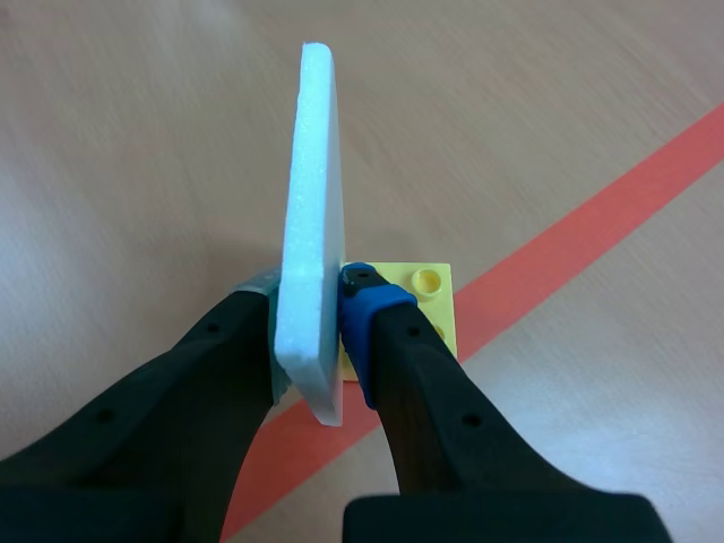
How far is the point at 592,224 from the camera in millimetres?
180

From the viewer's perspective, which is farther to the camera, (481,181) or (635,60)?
(635,60)

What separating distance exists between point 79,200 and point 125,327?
53 mm

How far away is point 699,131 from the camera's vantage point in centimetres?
20.9

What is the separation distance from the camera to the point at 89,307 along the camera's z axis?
145 mm

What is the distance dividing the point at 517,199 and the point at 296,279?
0.422ft

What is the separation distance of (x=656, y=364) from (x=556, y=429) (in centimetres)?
4.8

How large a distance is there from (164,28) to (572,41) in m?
0.198

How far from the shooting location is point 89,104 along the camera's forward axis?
0.577 feet

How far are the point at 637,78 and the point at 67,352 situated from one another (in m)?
0.272

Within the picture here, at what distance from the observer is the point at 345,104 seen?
0.190 m

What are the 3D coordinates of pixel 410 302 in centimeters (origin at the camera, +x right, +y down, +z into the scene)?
(0.9, 0.8, 10.1)

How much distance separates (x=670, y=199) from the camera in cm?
19.0

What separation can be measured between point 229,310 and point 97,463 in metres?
0.045

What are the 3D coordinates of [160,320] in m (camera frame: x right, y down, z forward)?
(-0.069, 0.017, 0.146)

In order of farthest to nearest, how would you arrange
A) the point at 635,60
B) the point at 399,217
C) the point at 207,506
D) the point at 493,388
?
the point at 635,60 > the point at 399,217 > the point at 493,388 > the point at 207,506

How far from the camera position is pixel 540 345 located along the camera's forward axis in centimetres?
15.7

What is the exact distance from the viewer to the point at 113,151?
6.64 inches

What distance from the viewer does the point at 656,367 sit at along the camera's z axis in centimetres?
15.9

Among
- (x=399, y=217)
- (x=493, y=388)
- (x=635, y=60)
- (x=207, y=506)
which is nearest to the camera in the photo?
(x=207, y=506)

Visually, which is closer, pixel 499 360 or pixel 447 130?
pixel 499 360

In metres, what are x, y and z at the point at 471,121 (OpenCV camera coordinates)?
(0.045, -0.065, 0.195)

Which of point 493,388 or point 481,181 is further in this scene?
point 481,181
